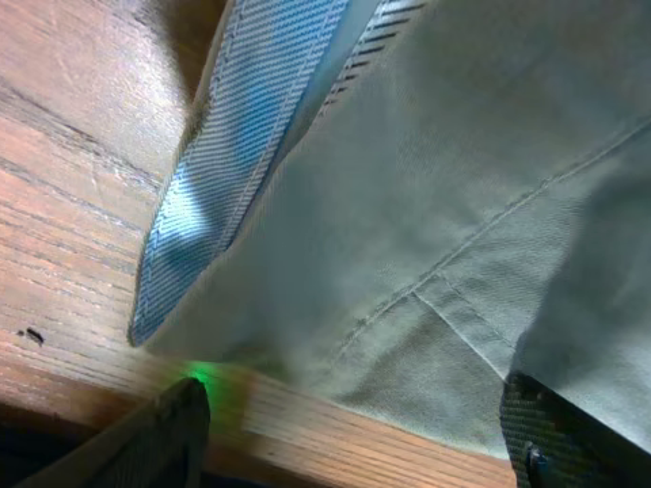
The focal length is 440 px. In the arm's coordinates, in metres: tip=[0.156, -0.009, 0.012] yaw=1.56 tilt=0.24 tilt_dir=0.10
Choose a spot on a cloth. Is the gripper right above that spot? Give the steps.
Cloth: at (517, 217)
Spot straight below the gripper: (349, 333)
Error right in the image ≈ 0.035 m
Error up in the image ≈ 0.034 m
Image right, in the arm's axes = (cos(yaw), sin(yaw)) = (cos(1.56), sin(1.56)) = (0.011, 1.000)
Image up, in the arm's axes = (-sin(yaw), cos(yaw)) = (-1.000, 0.011)
Move = error right × image right + error up × image up = 0.035 × (0.011, 1.000) + 0.034 × (-1.000, 0.011) = (-0.034, 0.035) m
Target = tip + move = (0.156, -0.009) + (-0.034, 0.035) = (0.122, 0.026) m
Distance to move = √((-0.034)² + 0.035²) = 0.049 m
Lined up (within 0.02 m)? 0.049 ≥ 0.02, so no
